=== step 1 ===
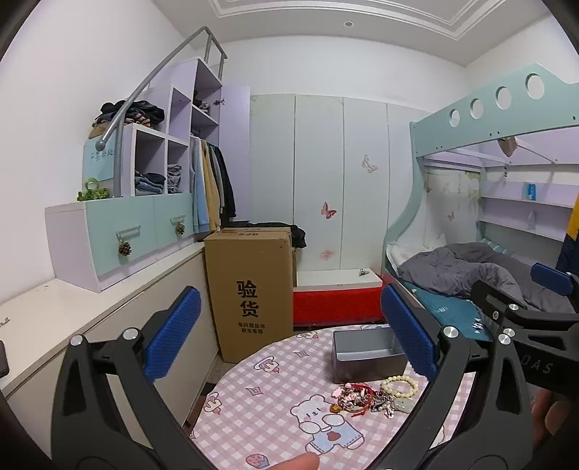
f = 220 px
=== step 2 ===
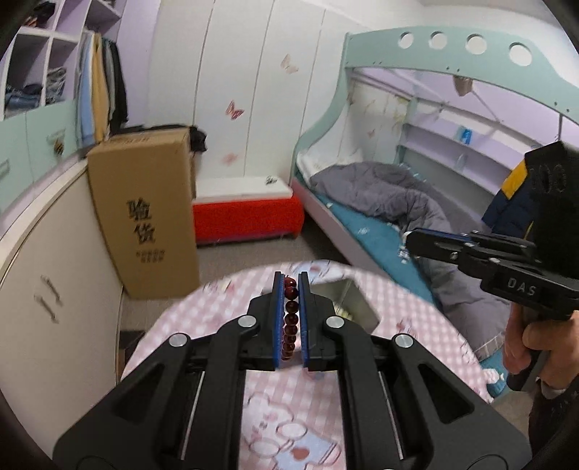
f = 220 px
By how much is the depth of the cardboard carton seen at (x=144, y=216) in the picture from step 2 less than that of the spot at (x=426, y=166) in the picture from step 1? 0.86 meters.
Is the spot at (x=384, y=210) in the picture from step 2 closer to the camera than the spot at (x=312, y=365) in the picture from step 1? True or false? False.
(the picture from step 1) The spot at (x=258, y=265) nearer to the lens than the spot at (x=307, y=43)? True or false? True.
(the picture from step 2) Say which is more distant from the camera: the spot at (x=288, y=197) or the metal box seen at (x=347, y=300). The spot at (x=288, y=197).
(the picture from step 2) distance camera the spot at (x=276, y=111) 1.45 meters.
